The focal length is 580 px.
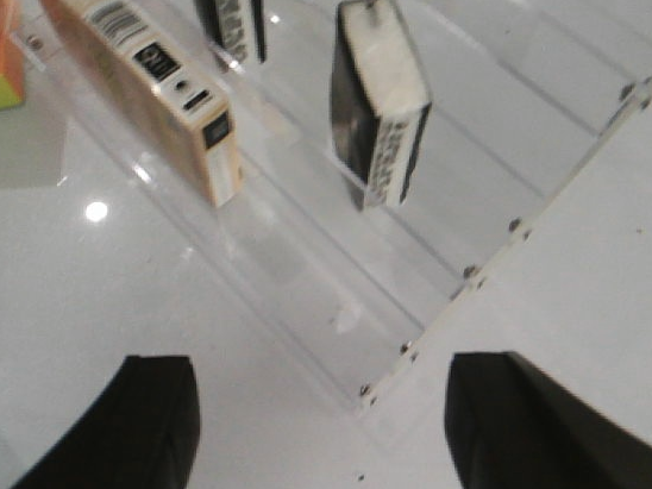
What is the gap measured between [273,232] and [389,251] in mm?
71

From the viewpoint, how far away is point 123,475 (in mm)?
80

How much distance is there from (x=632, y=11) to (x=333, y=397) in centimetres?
35.8

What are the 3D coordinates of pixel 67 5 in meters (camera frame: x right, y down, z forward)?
(-0.136, -0.125, 0.305)

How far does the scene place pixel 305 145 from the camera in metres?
0.38

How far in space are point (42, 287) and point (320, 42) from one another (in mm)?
244

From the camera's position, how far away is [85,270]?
1.115 ft

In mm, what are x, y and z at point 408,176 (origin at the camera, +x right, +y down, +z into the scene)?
(36, -30, 257)

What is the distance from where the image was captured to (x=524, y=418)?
9.5 centimetres

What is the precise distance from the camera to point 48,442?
0.992 ft

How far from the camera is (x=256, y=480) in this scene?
0.30 m

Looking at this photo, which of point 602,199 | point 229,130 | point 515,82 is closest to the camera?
point 229,130

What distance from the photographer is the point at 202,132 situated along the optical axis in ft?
0.93

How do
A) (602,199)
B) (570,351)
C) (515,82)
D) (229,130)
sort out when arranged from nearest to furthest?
(229,130)
(570,351)
(602,199)
(515,82)

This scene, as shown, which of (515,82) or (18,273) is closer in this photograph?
(18,273)

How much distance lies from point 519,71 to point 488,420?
0.36 m

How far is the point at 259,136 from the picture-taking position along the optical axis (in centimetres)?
38.0

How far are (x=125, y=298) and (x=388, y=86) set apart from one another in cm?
20.3

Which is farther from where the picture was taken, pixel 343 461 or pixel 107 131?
pixel 107 131

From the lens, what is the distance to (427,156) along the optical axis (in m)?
0.38

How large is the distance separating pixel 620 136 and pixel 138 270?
320 millimetres

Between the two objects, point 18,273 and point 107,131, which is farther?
point 107,131

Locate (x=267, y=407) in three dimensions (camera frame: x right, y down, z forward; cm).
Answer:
(-3.2, 8.7, 31.4)
